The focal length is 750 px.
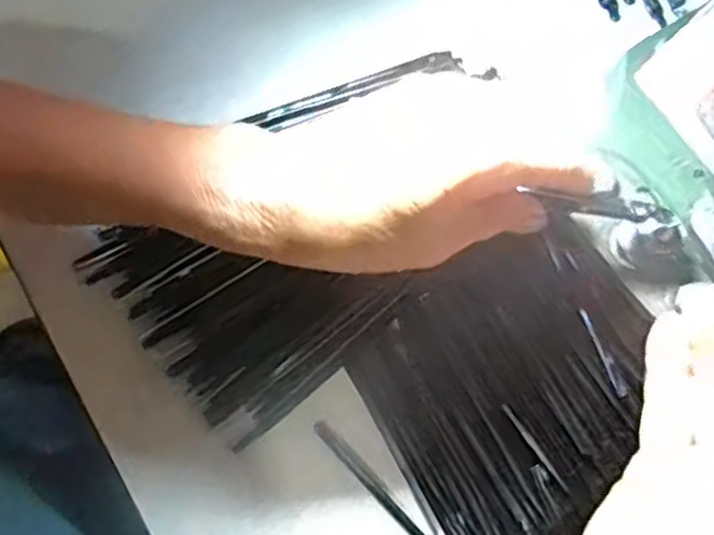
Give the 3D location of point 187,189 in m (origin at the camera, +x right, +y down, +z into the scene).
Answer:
(-0.055, -0.025, 0.235)

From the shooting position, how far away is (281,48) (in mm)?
373

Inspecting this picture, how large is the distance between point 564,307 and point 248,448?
14.6 centimetres

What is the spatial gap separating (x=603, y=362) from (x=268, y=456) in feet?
0.471

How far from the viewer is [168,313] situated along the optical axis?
0.318m

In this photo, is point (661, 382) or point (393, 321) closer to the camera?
point (661, 382)

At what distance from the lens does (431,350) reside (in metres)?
0.330

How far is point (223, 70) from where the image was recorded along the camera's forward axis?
370 mm

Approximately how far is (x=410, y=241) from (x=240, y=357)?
0.358 feet

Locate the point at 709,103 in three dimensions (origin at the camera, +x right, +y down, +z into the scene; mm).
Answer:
(82, -39, 186)

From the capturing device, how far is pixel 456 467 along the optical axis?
0.325 m

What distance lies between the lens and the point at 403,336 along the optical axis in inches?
12.97

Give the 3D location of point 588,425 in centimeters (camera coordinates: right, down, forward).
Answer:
(9.2, 6.3, 32.5)

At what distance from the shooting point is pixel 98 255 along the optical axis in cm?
32.5

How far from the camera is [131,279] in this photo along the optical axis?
1.057ft

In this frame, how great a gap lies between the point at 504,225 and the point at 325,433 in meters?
0.120

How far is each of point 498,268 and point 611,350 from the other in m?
0.055

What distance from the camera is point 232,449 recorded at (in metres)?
0.318

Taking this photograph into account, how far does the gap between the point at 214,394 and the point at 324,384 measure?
47 mm
